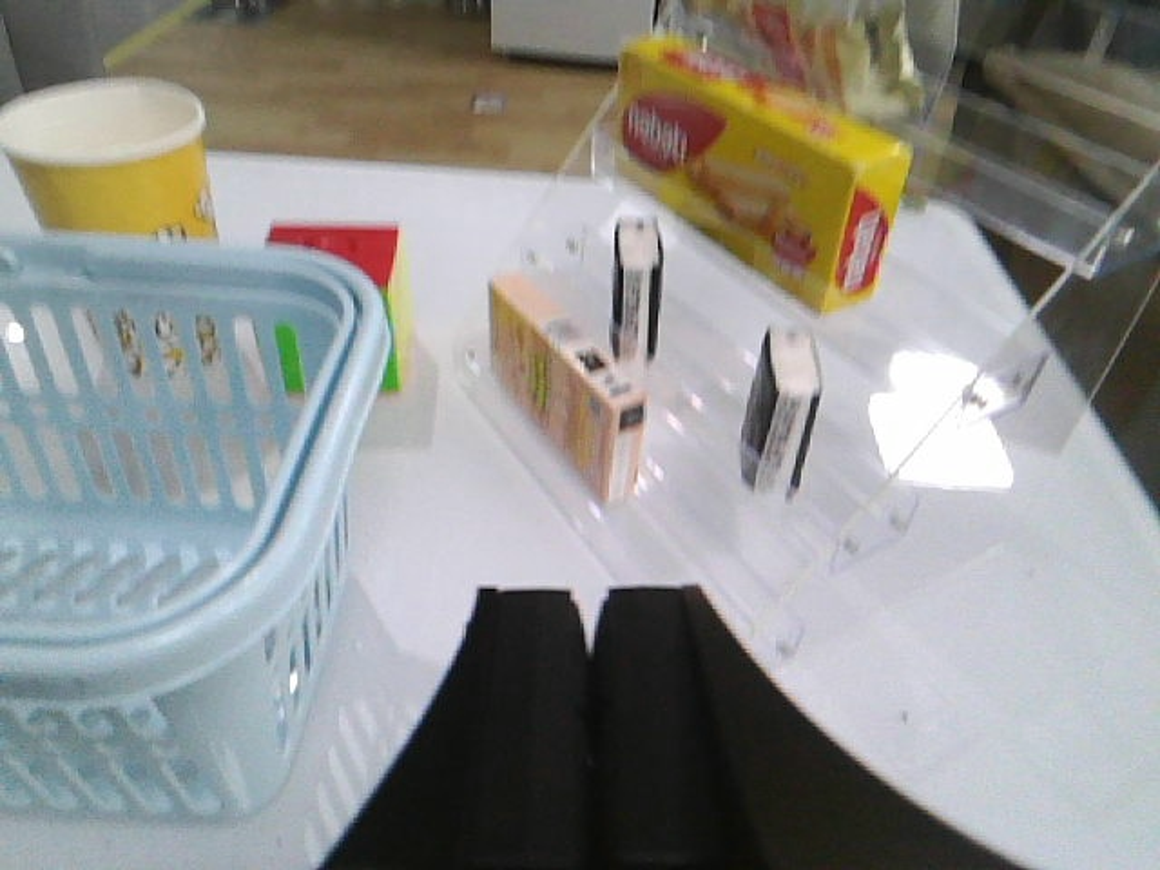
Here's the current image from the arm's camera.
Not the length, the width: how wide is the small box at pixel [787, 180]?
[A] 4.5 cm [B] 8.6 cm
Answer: B
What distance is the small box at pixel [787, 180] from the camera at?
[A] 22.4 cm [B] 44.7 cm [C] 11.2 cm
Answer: B
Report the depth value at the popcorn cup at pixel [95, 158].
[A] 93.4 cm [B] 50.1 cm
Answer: B
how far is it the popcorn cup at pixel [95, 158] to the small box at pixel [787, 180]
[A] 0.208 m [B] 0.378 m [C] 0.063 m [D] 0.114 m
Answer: B
